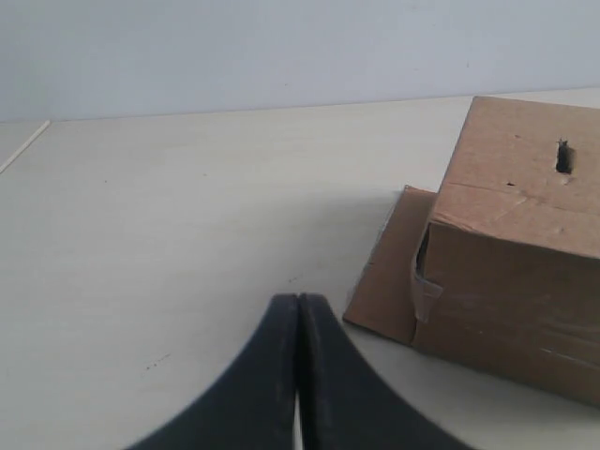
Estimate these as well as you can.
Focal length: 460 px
Assess if the surface at (367, 119) is at a larger distance from the camera than the box at pixel (520, 272). True or false?
True.
Find the distance between the surface at (274, 95) and the surface at (84, 267).
About 36.9 cm.
The surface at (394, 266) or the surface at (274, 95), farther from camera?
The surface at (274, 95).
Depth estimate for the surface at (339, 84), please.
About 66.2 cm.
As seen in the photo, which lies farther from the camera: the surface at (84, 267) or the surface at (503, 217)?
The surface at (84, 267).
Say the depth of the surface at (69, 110).
About 68.5 cm.
